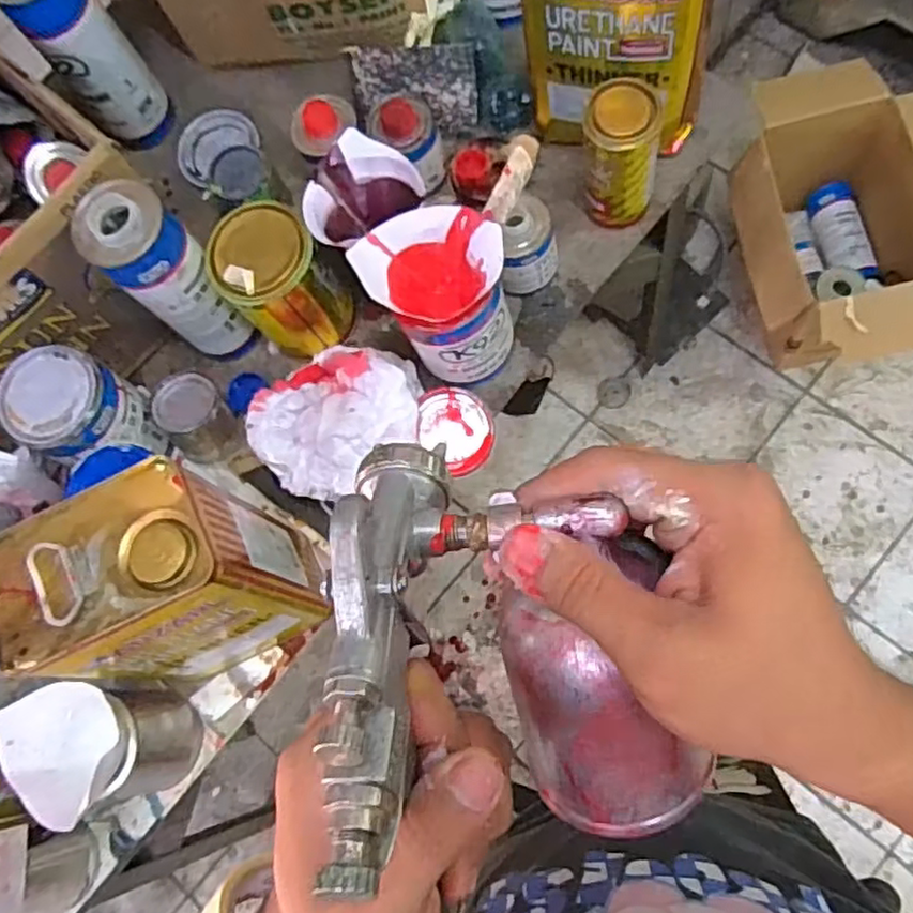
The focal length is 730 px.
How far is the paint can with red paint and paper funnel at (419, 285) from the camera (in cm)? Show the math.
Endpoints: (449, 205), (449, 385)
True size ≈ 17.3 cm
Size in pixels = 385 − 205 = 180 px
Distance from the camera = focal length × true size / size in pixels = 730 × 17.3 / 180 = 70.2 cm
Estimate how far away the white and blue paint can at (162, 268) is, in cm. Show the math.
Endpoints: (90, 189), (232, 357)
True size ≈ 21.9 cm
Size in pixels = √((232 − 90)² + (357 − 189)²) = 220 px
Distance from the camera = focal length × true size / size in pixels = 730 × 21.9 / 220 = 72.7 cm
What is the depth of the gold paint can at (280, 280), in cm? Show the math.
Endpoints: (229, 211), (321, 352)
True size ≈ 17.4 cm
Size in pixels = √((321 − 229)² + (352 − 211)²) = 168 px
Distance from the camera = focal length × true size / size in pixels = 730 × 17.4 / 168 = 75.6 cm
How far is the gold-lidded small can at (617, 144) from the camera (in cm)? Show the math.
Endpoints: (622, 78), (622, 228)
True size ≈ 15.0 cm
Size in pixels = 228 − 78 = 150 px
Distance from the camera = focal length × true size / size in pixels = 730 × 15.0 / 150 = 73.0 cm
